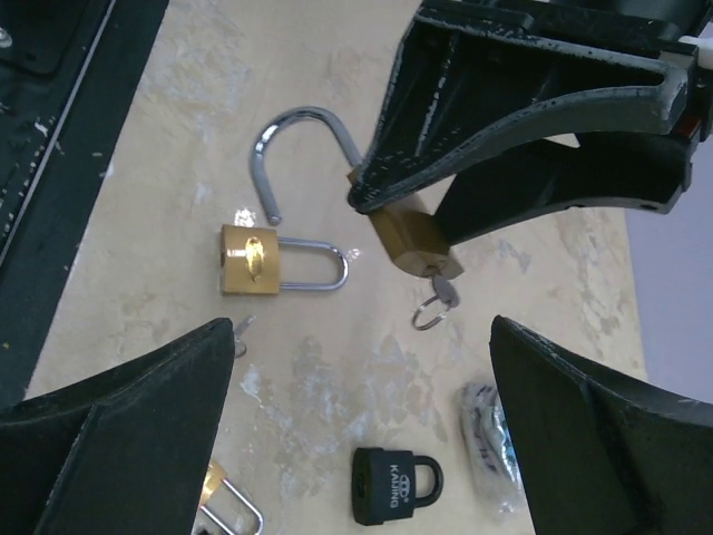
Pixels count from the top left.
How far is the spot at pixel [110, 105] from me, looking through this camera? 34.8 centimetres.
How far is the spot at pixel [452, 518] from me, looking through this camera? 39.9 centimetres.
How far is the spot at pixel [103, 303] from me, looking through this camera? 30.6 centimetres.
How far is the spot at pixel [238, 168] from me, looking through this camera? 38.7 centimetres.
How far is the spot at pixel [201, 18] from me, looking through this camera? 40.9 centimetres.
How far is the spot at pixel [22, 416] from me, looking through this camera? 6.9 centimetres.
